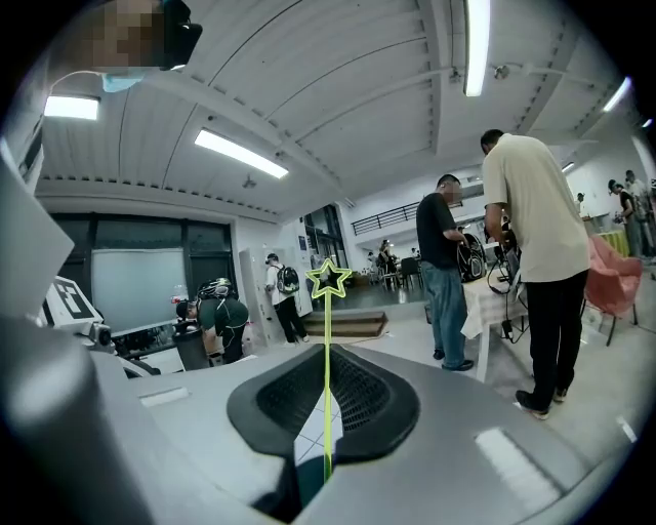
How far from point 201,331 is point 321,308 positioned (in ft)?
11.433

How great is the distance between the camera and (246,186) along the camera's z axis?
184.6 centimetres

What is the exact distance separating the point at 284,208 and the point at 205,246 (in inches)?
77.25

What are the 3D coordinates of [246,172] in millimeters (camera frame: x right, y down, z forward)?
(-1292, -1485, 2058)

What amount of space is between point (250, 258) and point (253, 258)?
62 millimetres

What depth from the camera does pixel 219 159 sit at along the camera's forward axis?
161.1 centimetres

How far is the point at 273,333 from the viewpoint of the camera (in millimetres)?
2606

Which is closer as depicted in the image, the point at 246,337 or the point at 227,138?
the point at 227,138

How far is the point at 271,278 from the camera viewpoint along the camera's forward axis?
2.497m

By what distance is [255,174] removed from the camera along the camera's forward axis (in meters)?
2.168

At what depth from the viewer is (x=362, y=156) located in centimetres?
226.0

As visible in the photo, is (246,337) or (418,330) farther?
(246,337)

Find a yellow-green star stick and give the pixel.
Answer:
[326,337]

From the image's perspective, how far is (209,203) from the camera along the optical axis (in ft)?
7.607

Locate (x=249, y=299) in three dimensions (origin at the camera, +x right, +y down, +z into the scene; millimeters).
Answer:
(-1449, 609, 2638)

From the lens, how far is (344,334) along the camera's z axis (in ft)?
7.952

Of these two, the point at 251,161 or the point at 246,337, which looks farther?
the point at 246,337

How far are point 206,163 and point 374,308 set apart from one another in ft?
11.912
